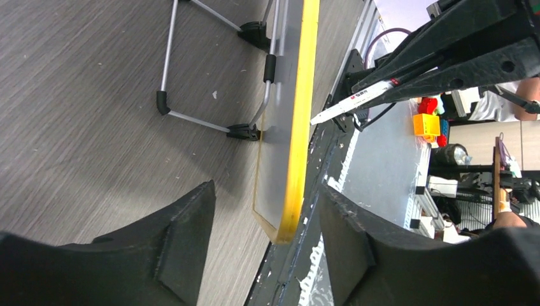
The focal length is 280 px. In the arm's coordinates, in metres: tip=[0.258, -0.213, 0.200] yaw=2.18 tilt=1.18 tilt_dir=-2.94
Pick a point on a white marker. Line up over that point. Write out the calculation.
White marker: pixel (366, 95)
Spot straight below the gripper: (141, 190)
Gap right in the image ≈ 0.107 m
Gap up in the image ≈ 0.078 m
Image right, in the arm's axes = (cos(yaw), sin(yaw)) = (cos(2.18), sin(2.18)) = (-0.572, 0.820)
Image up, in the arm's axes = (-sin(yaw), cos(yaw)) = (-0.820, -0.572)
Move = gap right × image right + gap up × image up = 0.107 × (-0.572, 0.820) + 0.078 × (-0.820, -0.572) = (-0.125, 0.043) m
Goal = tip + move = (0.258, -0.213) + (-0.125, 0.043) = (0.133, -0.170) m
Distance to move = √((-0.125)² + 0.043²) = 0.132 m
Lined up before the move (within 0.02 m)? 0.132 ≥ 0.02, so no
